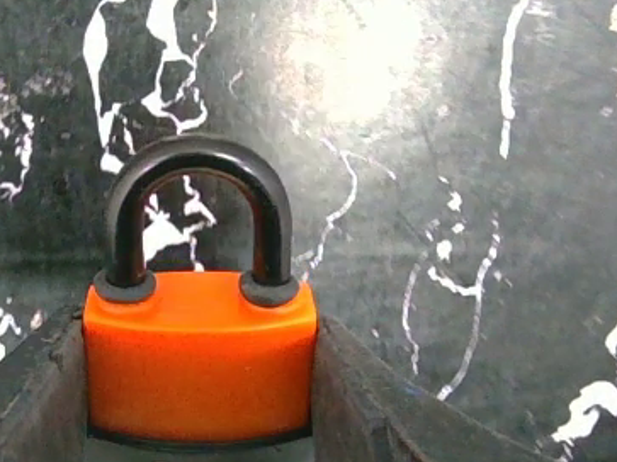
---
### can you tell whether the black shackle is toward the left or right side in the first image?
Left

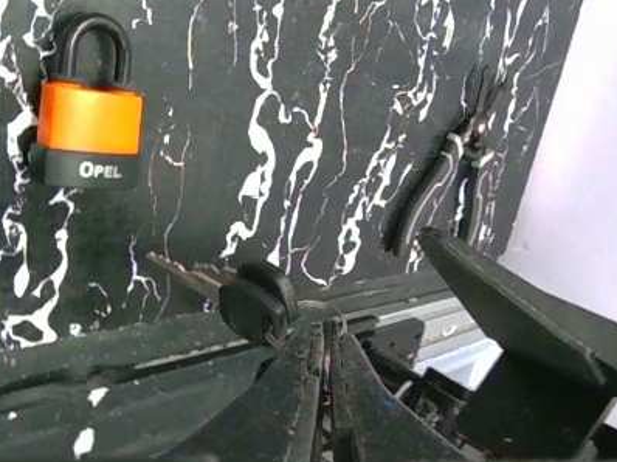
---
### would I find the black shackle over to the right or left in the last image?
Left

